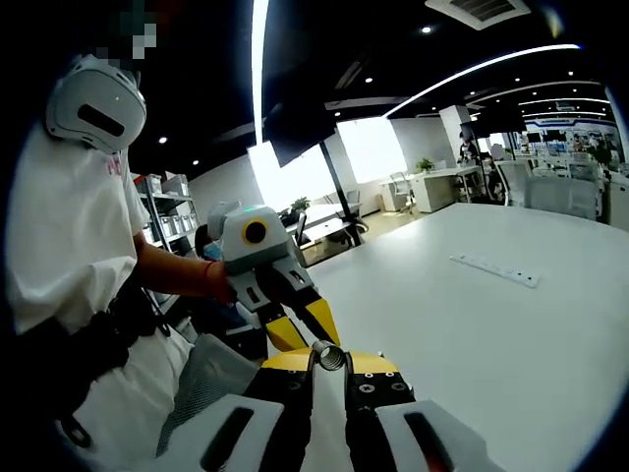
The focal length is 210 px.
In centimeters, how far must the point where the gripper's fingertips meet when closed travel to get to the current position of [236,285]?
12.3

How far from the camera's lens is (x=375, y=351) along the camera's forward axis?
0.350 metres

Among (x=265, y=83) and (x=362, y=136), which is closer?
(x=265, y=83)

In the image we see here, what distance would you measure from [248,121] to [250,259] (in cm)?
387.4

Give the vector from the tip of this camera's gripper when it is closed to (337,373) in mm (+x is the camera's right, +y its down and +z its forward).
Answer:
(21, 155, 203)

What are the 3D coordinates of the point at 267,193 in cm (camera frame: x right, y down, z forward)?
(-115.4, -122.1, 411.0)

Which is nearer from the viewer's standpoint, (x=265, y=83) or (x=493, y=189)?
(x=265, y=83)

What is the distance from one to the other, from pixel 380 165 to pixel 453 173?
201.2cm

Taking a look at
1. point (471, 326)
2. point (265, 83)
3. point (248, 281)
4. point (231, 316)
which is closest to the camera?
point (248, 281)

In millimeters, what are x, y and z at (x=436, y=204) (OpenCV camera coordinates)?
(2182, -923, 3525)

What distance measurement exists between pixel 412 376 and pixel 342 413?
0.123m

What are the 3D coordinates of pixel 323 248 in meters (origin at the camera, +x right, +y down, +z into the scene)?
(0.007, -0.059, 3.363)

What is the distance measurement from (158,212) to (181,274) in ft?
10.169

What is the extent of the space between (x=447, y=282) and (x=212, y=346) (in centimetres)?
54.4

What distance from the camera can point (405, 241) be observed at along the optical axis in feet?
2.628

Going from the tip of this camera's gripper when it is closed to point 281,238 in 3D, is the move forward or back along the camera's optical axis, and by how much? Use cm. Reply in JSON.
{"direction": "forward", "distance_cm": 9.9}

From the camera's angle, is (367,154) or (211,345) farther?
(367,154)

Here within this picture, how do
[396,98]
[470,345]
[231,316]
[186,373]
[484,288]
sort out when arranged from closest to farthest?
[186,373]
[470,345]
[484,288]
[231,316]
[396,98]

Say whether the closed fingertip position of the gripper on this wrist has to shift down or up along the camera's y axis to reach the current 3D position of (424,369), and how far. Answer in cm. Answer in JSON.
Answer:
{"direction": "down", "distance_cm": 12.6}

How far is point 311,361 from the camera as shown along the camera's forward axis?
0.090 metres

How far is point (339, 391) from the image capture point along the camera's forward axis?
0.288m

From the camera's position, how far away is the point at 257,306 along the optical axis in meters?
0.178

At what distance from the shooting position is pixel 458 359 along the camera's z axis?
0.253 meters

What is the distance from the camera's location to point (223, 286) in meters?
0.247

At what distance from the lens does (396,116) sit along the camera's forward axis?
4412mm

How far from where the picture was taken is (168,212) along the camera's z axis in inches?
103.76

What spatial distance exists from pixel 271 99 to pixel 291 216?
2.215 meters
